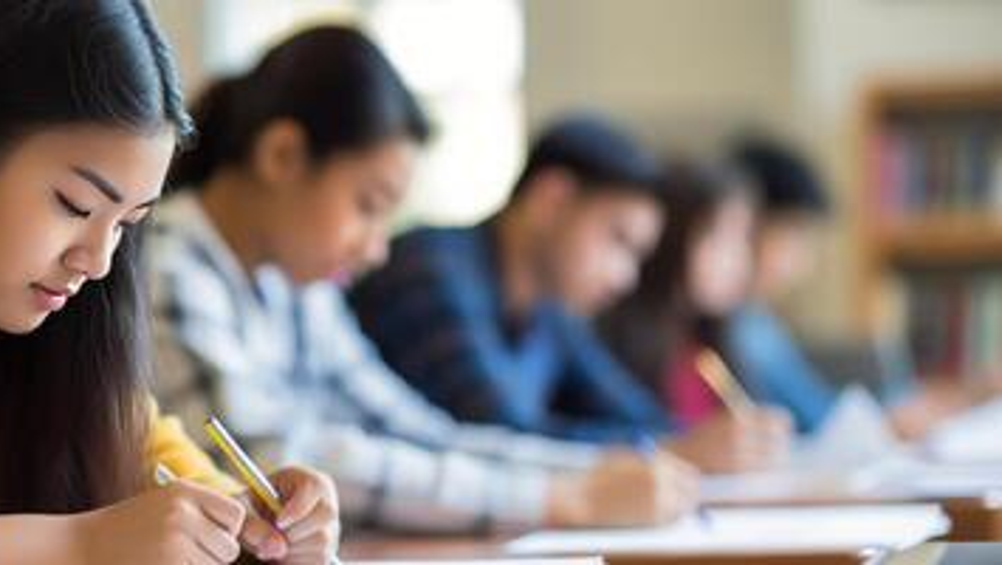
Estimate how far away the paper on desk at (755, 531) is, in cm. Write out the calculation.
Opposite edges: (521, 537), (950, 526)
Real span: about 34.0 cm
Span in the image = sqrt((950 - 521)^2 + (537 - 526)^2) = 429 px
Focal length: about 2240 px
Depth = focal length * real span / span in the image = 2240 * 34.0 / 429 = 177.5 cm
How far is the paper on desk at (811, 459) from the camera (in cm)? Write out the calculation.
Opposite edges: (706, 501), (872, 396)
Real span: about 23.4 cm
Span in the image = sqrt((872 - 706)^2 + (501 - 396)^2) = 196 px
Depth = focal length * real span / span in the image = 2240 * 23.4 / 196 = 267.4 cm
